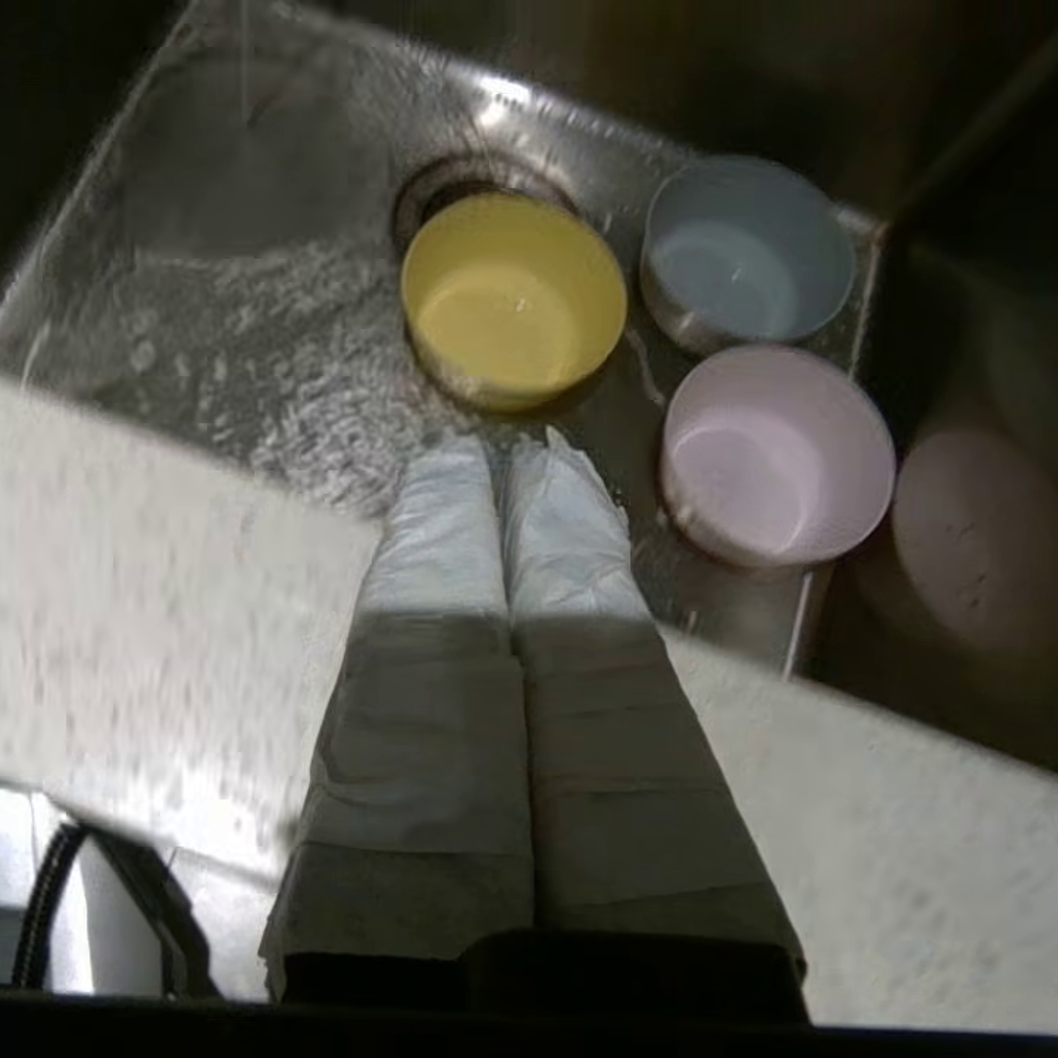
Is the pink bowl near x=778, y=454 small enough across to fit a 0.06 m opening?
no
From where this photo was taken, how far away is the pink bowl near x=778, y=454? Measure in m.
0.461 m
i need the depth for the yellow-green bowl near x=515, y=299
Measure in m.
0.494 m
